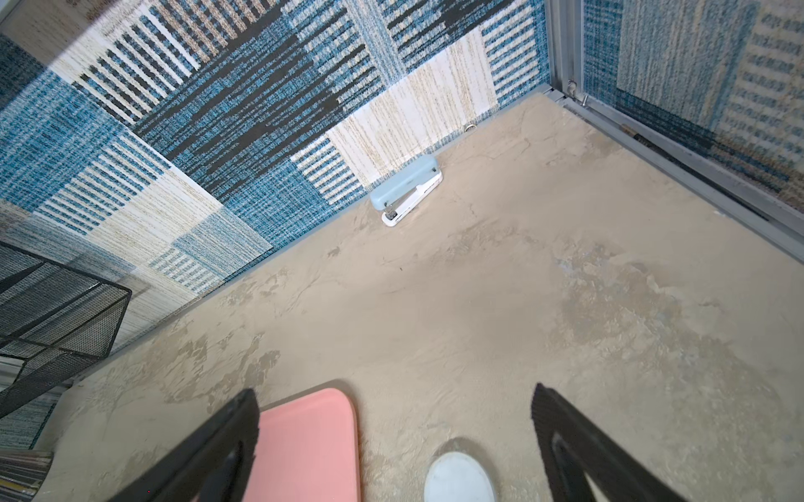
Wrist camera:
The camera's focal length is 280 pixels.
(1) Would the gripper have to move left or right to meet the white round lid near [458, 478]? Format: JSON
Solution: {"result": "right"}
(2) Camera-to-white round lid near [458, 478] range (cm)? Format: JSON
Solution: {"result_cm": 21.5}
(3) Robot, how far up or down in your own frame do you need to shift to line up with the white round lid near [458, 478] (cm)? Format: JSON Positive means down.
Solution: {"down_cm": 15.5}
